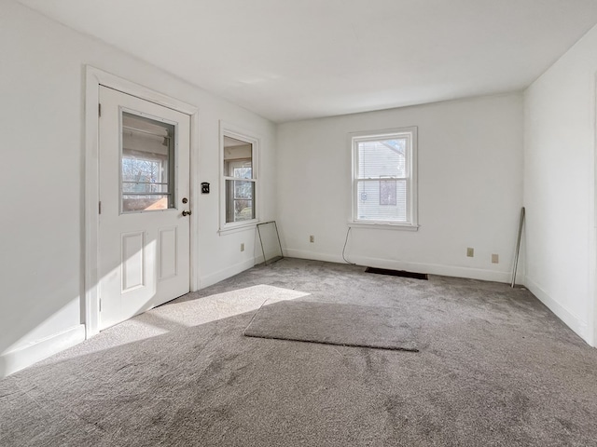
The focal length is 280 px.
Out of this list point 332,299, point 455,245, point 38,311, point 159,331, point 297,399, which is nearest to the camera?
point 297,399

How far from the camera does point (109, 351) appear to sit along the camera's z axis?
209 centimetres

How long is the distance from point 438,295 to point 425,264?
0.94 metres

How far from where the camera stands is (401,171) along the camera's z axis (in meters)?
4.23

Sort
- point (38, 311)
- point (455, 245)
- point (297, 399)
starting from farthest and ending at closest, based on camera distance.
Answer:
point (455, 245)
point (38, 311)
point (297, 399)

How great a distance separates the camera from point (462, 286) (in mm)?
3520

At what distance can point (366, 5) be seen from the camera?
1906 mm

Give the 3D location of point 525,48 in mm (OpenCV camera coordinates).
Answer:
(1970, -1517, 2461)

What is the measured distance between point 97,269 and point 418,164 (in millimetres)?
3968

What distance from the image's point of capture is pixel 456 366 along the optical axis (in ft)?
6.16

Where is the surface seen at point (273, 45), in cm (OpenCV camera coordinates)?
(-21, -151, 241)

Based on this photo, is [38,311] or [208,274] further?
[208,274]

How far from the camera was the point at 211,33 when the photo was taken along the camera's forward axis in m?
2.22

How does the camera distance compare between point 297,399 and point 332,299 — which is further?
point 332,299

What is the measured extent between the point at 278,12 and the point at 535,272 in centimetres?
371

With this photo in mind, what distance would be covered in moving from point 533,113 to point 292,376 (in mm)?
3779

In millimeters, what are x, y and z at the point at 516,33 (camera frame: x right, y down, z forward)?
(1706, -1494, 2223)

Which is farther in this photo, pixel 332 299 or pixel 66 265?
pixel 332 299

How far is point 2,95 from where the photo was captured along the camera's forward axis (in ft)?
5.84

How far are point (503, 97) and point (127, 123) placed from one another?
4.27 meters

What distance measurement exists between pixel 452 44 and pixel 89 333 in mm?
3825

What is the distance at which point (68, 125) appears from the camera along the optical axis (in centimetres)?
211

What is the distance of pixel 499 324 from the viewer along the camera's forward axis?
2.50 m
